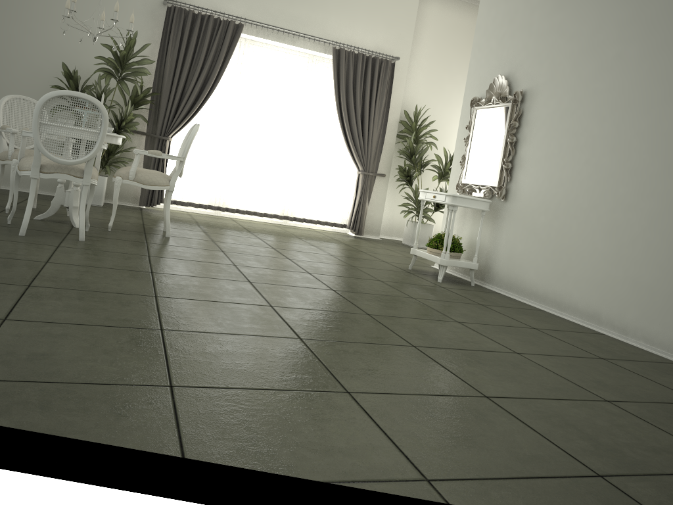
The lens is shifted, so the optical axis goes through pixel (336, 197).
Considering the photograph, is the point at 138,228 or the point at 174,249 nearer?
the point at 174,249

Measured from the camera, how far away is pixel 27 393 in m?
1.63

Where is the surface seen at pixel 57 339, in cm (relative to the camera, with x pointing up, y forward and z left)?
(-52, 211, 101)

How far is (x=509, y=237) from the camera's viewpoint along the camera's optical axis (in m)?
5.19

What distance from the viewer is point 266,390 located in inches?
77.0

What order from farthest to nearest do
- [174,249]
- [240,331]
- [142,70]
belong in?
[142,70], [174,249], [240,331]

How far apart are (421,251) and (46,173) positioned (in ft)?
10.9

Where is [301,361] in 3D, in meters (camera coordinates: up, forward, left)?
(-0.66, 2.31, 0.14)

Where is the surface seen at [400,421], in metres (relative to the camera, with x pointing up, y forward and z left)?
(-0.72, 1.88, -0.21)

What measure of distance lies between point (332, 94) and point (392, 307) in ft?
16.4

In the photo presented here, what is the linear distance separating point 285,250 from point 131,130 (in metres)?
2.67

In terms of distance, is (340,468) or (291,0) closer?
(340,468)

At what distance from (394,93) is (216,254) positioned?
477 centimetres

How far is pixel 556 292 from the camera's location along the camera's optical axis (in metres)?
4.54

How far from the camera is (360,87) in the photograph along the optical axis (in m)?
8.20

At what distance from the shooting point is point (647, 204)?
3.88 m

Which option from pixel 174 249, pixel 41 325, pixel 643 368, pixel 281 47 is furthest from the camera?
pixel 281 47

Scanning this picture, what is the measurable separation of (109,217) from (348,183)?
3.53m

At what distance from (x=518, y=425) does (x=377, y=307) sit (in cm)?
167

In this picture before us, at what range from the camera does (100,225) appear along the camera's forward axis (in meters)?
5.22

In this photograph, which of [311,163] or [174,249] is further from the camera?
[311,163]

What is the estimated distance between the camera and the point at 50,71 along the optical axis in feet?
23.2

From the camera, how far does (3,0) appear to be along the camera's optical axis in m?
6.85
